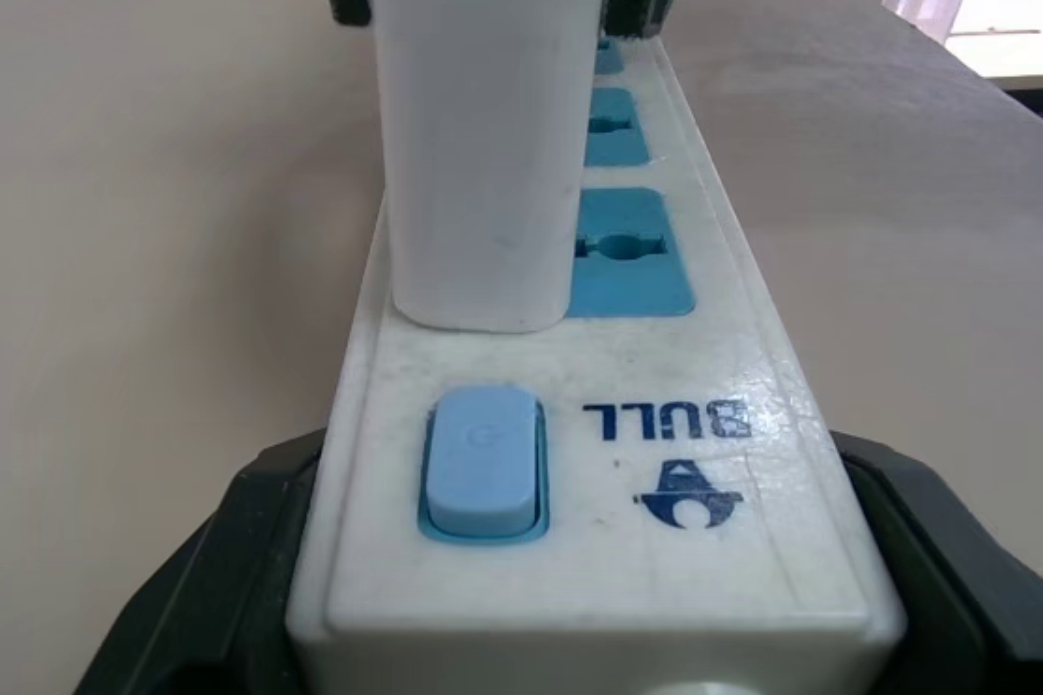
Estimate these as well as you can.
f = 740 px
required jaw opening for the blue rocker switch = 0.5 in
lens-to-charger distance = 2.9 in
